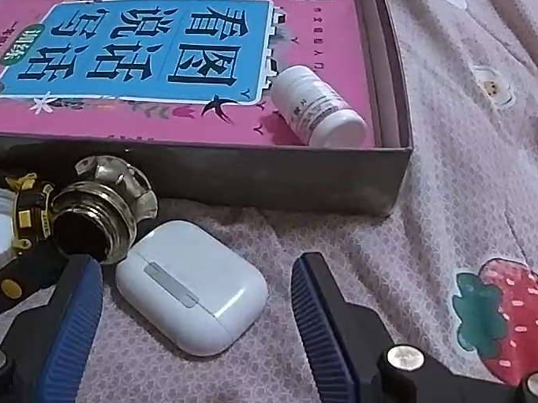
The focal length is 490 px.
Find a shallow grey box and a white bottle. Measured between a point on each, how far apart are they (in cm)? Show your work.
Shallow grey box: at (360, 181), depth ≈ 19.2 cm
White bottle: at (321, 117), depth ≈ 20.2 cm
Difference in the image plane ≈ 3.0 cm
Depth difference = 20.2 - 19.2 = 1.0 cm
Straight-line distance = √(difference in the image plane² + depth difference²) = √(3.0² + 1.0²) = 3.2 cm
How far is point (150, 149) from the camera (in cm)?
19.8
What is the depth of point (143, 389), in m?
0.161
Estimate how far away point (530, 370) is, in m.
0.142
